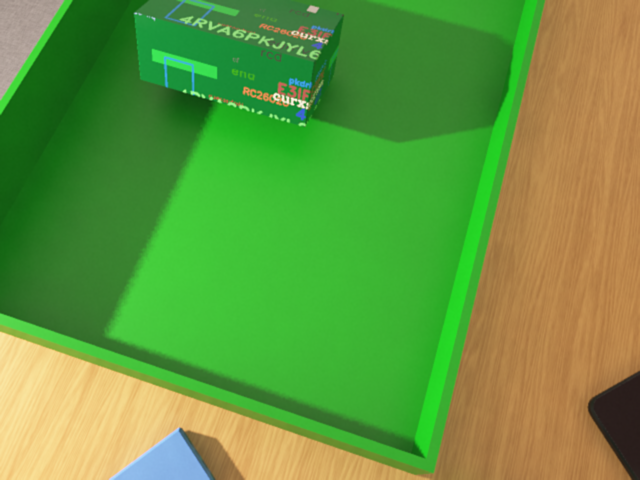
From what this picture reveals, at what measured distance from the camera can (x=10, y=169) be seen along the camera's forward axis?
507 millimetres

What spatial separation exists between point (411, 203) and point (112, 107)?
29.5cm

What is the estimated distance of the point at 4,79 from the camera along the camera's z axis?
168.4 centimetres

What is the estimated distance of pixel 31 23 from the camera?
176.1cm

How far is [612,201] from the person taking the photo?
1.765 feet

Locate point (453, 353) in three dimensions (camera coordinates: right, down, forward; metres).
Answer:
(0.091, 0.078, 0.408)

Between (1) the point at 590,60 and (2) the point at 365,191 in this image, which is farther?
(1) the point at 590,60

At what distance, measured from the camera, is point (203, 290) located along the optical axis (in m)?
0.497

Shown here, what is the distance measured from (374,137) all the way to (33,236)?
1.032 feet

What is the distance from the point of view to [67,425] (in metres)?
0.457

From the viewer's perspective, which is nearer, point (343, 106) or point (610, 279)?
point (610, 279)

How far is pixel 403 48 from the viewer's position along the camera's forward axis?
596 millimetres

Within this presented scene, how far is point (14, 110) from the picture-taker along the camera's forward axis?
1.605ft

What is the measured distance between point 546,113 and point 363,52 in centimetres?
18.7

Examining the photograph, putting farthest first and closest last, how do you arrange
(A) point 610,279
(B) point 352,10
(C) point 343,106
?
(B) point 352,10, (C) point 343,106, (A) point 610,279

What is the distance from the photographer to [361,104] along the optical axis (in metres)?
0.569

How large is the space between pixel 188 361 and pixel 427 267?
0.212m

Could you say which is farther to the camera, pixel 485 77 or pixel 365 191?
pixel 485 77

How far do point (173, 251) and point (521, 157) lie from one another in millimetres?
327

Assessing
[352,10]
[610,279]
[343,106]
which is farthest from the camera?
[352,10]

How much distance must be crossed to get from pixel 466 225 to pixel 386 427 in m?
0.187

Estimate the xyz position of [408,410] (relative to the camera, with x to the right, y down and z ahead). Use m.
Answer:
(0.069, 0.132, 0.463)

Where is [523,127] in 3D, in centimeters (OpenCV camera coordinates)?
(19.3, -10.7, 56.6)
